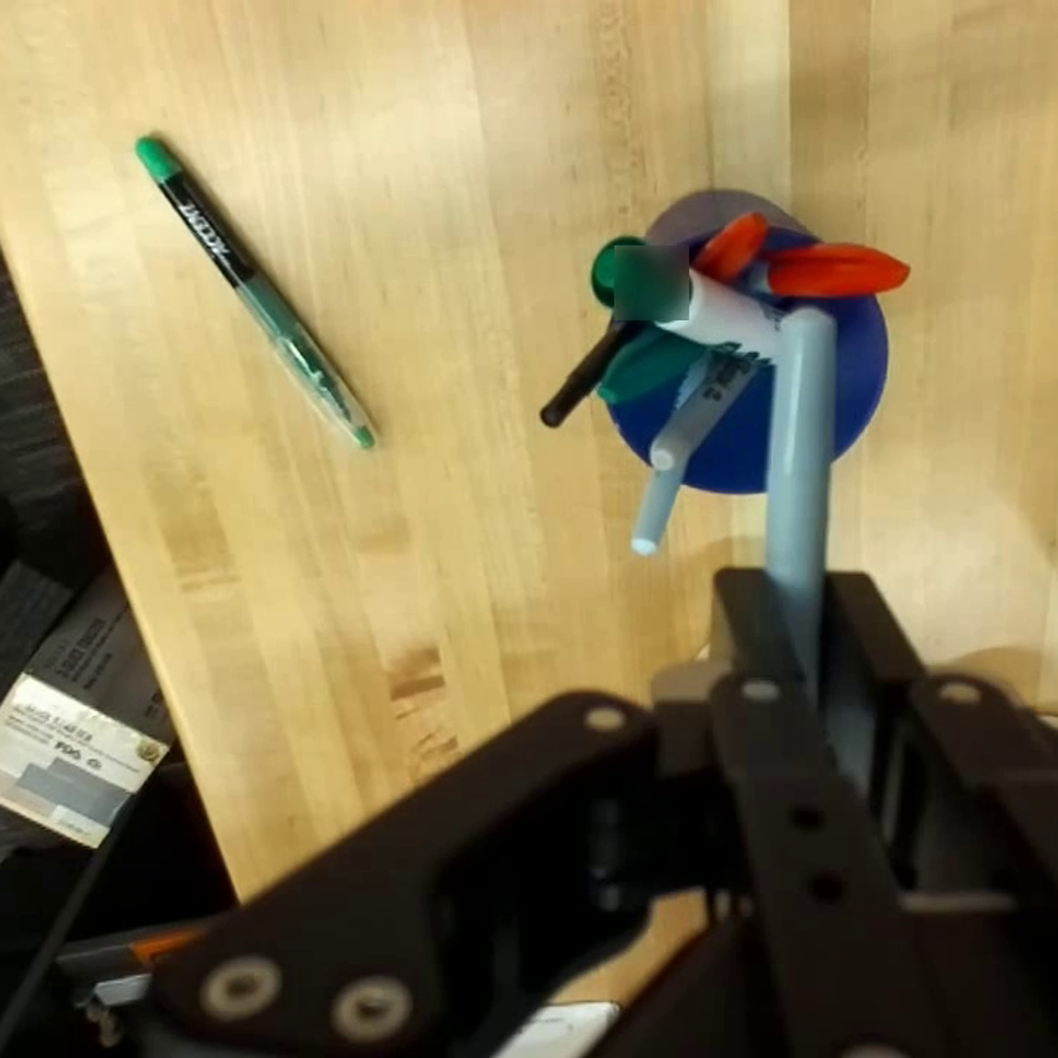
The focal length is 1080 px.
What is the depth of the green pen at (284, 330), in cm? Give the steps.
Actual size ≈ 13.2 cm
Edge pixels: (145, 137), (368, 447)
Size in the image = √((368 − 145)² + (447 − 137)²) = 382 px
Depth = focal length × actual size ÷ size in the image = 1080 × 13.2 ÷ 382 = 37.3 cm
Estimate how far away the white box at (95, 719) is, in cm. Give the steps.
Actual size ≈ 18.9 cm
Edge pixels: (26, 669), (156, 763)
Size in the image = √((156 − 26)² + (763 − 669)²) = 160 px
Depth = focal length × actual size ÷ size in the image = 1080 × 18.9 ÷ 160 = 127.6 cm
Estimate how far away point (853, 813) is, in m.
0.097
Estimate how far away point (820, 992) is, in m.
0.074
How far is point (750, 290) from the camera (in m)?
0.285
